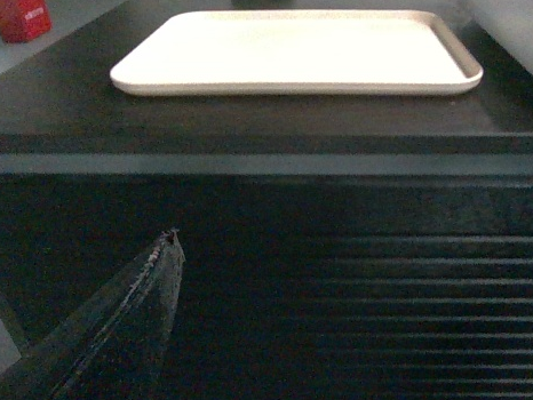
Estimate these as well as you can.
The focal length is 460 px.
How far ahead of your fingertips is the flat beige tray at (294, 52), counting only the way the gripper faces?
14.6 inches.
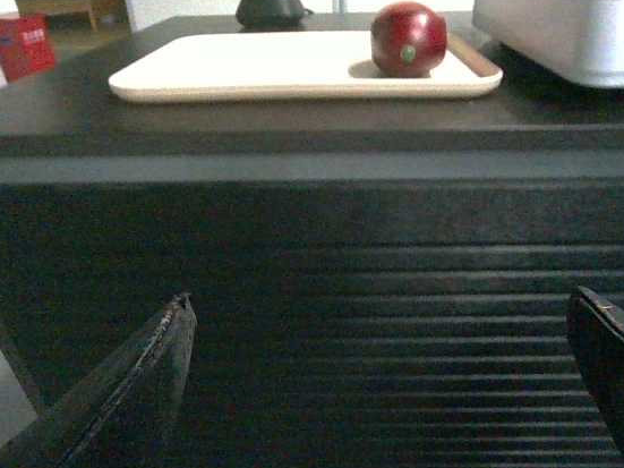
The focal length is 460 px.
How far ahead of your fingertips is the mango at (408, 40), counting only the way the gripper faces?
11.2 inches.
